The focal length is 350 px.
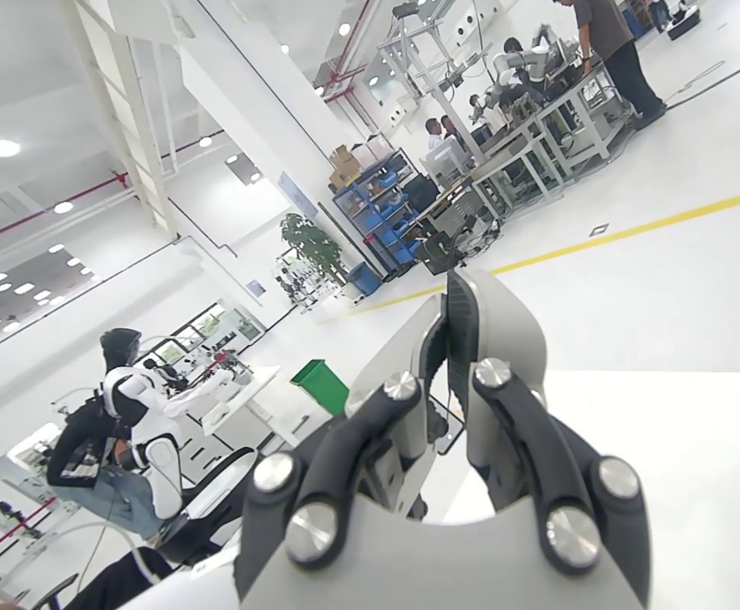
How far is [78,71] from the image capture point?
586.0 centimetres

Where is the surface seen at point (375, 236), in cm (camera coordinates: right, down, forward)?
(13.6, -103.1, 519.1)

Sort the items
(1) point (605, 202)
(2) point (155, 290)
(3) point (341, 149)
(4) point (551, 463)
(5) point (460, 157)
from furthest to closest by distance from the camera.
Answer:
1. (2) point (155, 290)
2. (3) point (341, 149)
3. (5) point (460, 157)
4. (1) point (605, 202)
5. (4) point (551, 463)

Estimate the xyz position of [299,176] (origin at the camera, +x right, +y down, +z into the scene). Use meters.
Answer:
(-0.913, -1.814, 5.053)

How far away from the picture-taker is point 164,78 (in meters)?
5.98

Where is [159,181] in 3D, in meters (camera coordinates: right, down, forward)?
(-3.709, -2.301, 7.261)

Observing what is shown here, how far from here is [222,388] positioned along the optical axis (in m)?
2.81

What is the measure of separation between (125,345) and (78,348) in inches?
215.33

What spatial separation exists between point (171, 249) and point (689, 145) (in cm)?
807.0

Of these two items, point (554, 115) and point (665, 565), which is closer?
point (665, 565)

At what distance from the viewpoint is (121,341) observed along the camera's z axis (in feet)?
8.36

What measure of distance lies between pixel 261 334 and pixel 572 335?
6.20 metres

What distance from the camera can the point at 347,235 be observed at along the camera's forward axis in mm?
5221

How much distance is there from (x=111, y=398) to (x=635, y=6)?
7.54 metres

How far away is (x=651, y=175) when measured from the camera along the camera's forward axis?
2.18 m

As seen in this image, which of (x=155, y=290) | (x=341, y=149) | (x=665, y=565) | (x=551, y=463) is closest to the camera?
(x=551, y=463)

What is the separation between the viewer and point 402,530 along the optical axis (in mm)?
62

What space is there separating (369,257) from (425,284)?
1.45 meters

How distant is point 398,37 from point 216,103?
2.78 metres

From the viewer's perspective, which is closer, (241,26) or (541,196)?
(541,196)

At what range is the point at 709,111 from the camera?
2.26 m

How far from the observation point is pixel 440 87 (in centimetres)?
397.8

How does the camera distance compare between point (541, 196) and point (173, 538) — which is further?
point (541, 196)
